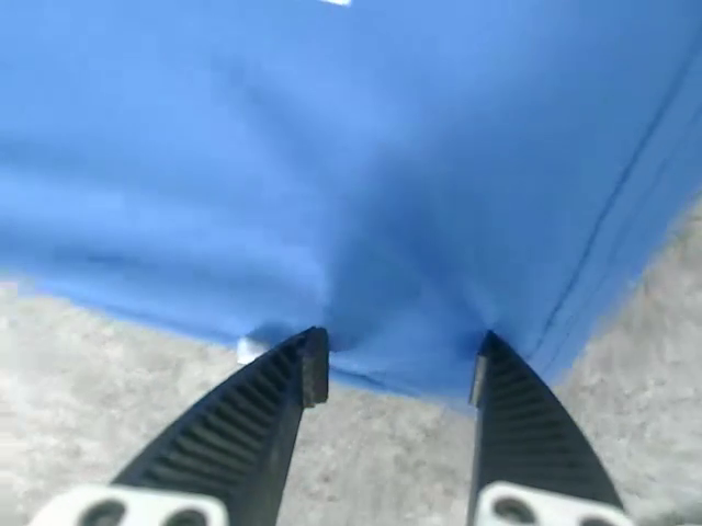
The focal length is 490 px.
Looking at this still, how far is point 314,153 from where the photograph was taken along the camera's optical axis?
0.387 ft

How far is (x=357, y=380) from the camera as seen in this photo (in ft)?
0.520

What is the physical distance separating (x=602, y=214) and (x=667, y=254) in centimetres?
2.5

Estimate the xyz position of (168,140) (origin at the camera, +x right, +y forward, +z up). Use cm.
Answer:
(-4.8, 12.2, 3.0)

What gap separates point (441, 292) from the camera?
5.29 inches

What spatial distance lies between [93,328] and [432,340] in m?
0.109

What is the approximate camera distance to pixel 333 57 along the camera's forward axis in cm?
11.0

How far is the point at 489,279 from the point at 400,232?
0.027 meters

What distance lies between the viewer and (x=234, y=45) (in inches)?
4.36

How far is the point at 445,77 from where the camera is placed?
0.106 meters

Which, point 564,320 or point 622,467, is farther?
point 622,467

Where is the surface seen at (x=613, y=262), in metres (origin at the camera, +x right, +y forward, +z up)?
(0.063, 0.125, 0.000)

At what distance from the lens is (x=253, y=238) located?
0.131m

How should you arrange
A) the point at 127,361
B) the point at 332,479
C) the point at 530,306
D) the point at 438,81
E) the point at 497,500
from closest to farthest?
the point at 497,500 < the point at 438,81 < the point at 530,306 < the point at 127,361 < the point at 332,479

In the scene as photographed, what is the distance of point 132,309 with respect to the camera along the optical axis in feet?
0.503

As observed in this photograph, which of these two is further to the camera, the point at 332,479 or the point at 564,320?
the point at 332,479

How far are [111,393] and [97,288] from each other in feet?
0.161

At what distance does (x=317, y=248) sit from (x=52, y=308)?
92mm

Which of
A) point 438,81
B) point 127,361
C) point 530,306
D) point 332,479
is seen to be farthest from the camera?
point 332,479

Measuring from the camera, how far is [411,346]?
0.470 feet

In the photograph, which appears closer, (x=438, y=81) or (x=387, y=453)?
(x=438, y=81)

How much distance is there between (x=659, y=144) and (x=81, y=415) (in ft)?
0.669

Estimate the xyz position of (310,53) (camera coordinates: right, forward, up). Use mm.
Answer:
(-11, 110, 47)
